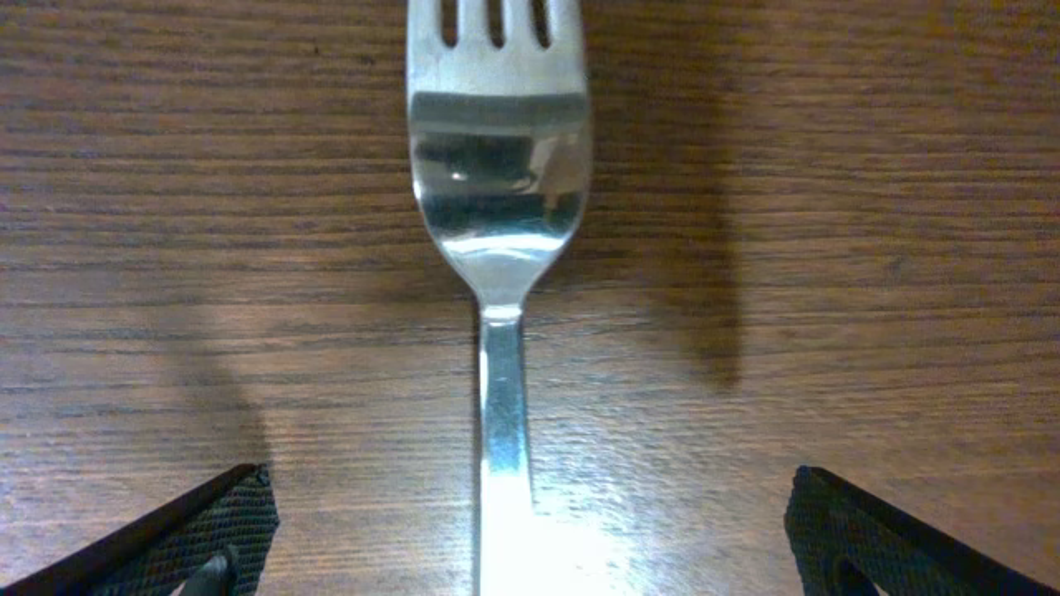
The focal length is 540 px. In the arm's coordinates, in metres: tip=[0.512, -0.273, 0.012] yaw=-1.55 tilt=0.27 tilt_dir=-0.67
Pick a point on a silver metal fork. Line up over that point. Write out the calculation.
Silver metal fork: pixel (499, 98)
Going straight down, the gripper lands at: (513, 457)
Offset right in the image ≈ -0.005 m
Offset up in the image ≈ 0.066 m
Image right, in the arm's axes = (cos(yaw), sin(yaw)) = (cos(-1.55), sin(-1.55)) = (0.021, -1.000)
Image up, in the arm's axes = (-sin(yaw), cos(yaw)) = (1.000, 0.021)
Move = offset right · image right + offset up · image up = -0.005 · (0.021, -1.000) + 0.066 · (1.000, 0.021) = (0.066, 0.006) m
Goal = tip + move = (0.512, -0.273) + (0.066, 0.006) = (0.578, -0.267) m
Length of the move = √(0.066² + 0.006²) = 0.066 m
Lined up before the move (within 0.02 m)? 0.066 ≥ 0.02, so no
